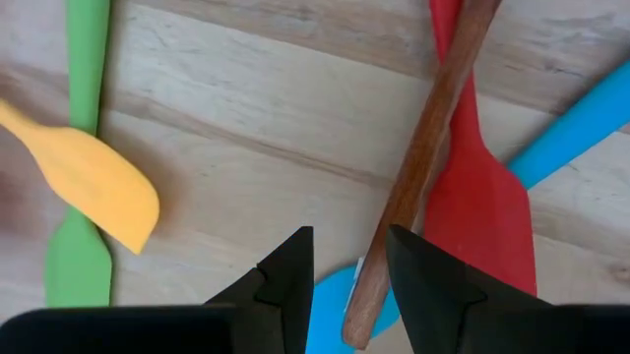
Of the two, the spot at x=485, y=111 and the spot at x=178, y=158, which is closest to the camera? Use a full sentence. The spot at x=485, y=111 and the spot at x=178, y=158 differ in depth, and the closer of them is the spot at x=485, y=111.
Of the two, the spot at x=80, y=137 and the spot at x=588, y=113, which is closest to the camera? Use a full sentence. The spot at x=80, y=137 and the spot at x=588, y=113 differ in depth, and the closer of them is the spot at x=588, y=113.
So how far away from us is the spot at x=358, y=46 in this picture? Use a full sentence. The depth at the spot at x=358, y=46 is 12.4 centimeters.
Depth to the spot at x=387, y=135, please. Use a full sentence. As far as I can tell, the spot at x=387, y=135 is 13.1 centimeters from the camera.
Please tell me the depth of the spot at x=541, y=92 as seen from the camera. Use a full sentence. Relative to the camera, the spot at x=541, y=92 sits at a depth of 11.9 centimeters.
